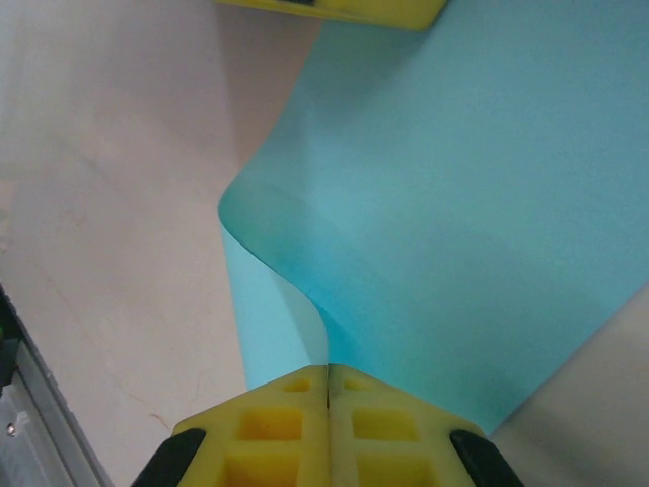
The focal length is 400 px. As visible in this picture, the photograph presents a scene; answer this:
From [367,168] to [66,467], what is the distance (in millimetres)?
267

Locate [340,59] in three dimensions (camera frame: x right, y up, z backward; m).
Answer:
(0.005, 0.051, -0.110)

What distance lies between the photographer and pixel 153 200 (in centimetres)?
16.9

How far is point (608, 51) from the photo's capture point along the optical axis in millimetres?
75

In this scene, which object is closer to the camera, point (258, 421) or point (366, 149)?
point (258, 421)

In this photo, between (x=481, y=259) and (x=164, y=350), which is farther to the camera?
(x=164, y=350)

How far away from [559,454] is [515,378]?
1.7cm

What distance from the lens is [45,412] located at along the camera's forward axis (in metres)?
0.26

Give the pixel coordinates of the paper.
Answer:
(456, 223)

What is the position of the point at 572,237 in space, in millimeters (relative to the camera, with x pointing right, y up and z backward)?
(51, 1, -80)

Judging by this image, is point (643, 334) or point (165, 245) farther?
point (165, 245)

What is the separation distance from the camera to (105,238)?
19.6cm

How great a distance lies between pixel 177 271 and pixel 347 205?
0.09 m

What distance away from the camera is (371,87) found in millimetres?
105

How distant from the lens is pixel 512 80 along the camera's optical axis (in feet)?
0.28

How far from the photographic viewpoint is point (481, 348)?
92 mm

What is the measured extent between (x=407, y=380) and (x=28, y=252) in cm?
26.9

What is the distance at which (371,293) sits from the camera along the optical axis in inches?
4.27
